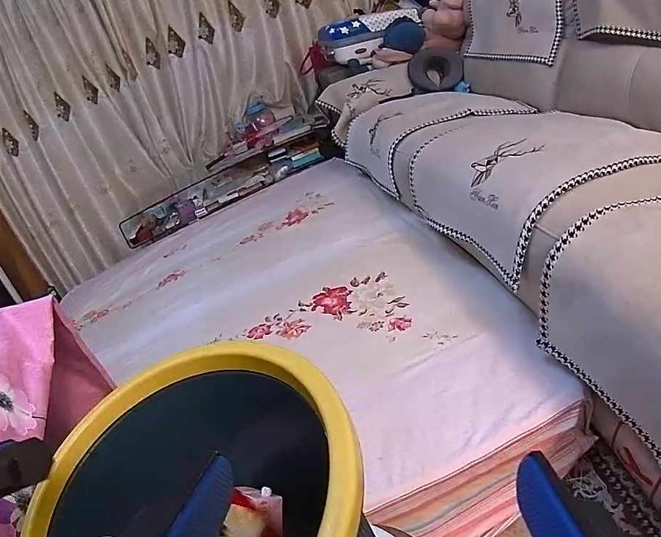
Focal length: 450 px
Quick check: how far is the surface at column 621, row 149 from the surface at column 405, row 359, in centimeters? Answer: 65.8
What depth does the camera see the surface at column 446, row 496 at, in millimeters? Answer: 643
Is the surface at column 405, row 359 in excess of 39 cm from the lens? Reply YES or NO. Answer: YES
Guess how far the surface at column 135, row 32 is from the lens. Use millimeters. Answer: 2234
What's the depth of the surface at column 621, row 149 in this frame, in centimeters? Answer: 77.4
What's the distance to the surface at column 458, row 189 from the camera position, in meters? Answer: 0.981
